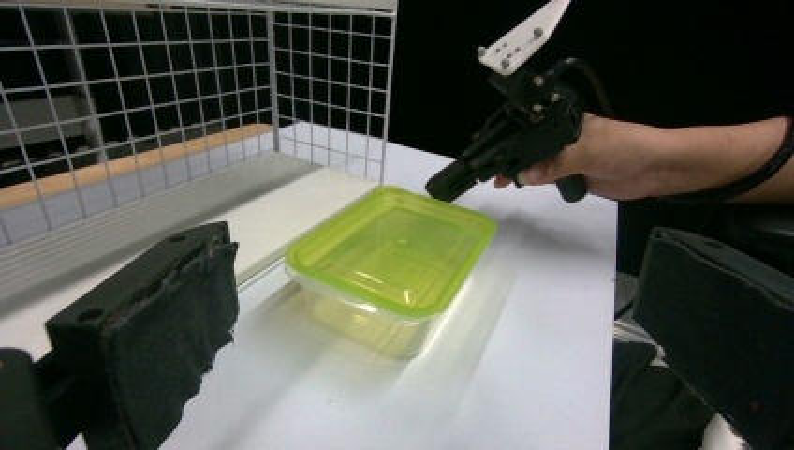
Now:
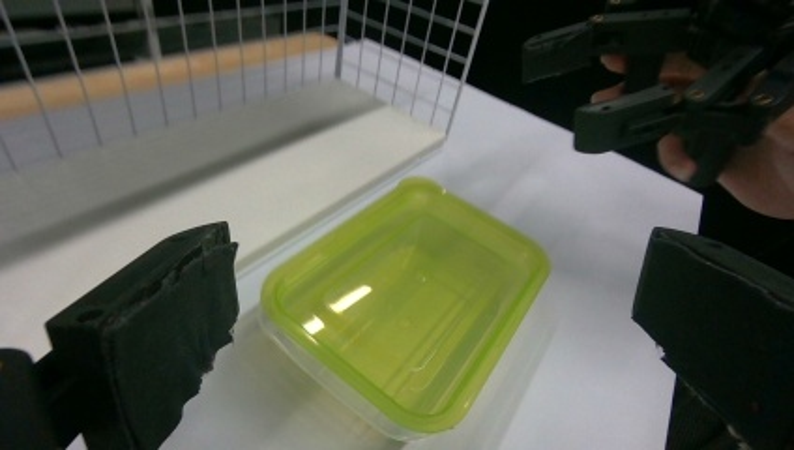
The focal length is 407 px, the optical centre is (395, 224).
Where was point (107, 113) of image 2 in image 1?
[59, 208]
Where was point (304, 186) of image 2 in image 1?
[254, 237]
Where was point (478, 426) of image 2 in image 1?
[440, 402]
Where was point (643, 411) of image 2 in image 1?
[588, 364]
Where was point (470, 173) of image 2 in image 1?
hidden
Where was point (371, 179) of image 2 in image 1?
[315, 222]
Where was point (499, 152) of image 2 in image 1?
hidden
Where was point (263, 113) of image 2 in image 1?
[209, 187]
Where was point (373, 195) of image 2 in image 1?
hidden
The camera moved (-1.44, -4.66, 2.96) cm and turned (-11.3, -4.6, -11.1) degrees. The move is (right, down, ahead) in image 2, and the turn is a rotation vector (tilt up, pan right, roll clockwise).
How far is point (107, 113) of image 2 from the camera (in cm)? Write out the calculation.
In image 1: (59, 208)
Lens distortion: small
Corrected for the turn = (59, 208) rotated by (11.3, 4.6, 11.1) degrees = (115, 69)
Shift in y = 69 - 113 = -44 px
Pixels from centre = 69 - 224 = -155 px
Depth = (focal length · move down - pixels from centre · move ahead) / shift = (407 · (-4.66) - (-155) · 2.96) / (-44) = (-1896.62 - (-458.8)) / (-44) = -1437.82 / (-44) = 32.7 cm
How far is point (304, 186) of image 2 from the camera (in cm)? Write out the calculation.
In image 1: (254, 237)
Lens distortion: small
Corrected for the turn = (254, 237) rotated by (11.3, 4.6, 11.1) degrees = (295, 133)
Shift in y = 133 - 186 = -53 px
Pixels from centre = 133 - 224 = -91 px
Depth = (focal length · move down - pixels from centre · move ahead) / shift = (407 · (-4.66) - (-91) · 2.96) / (-53) = (-1896.62 - (-269.36)) / (-53) = -1627.26 / (-53) = 30.7 cm
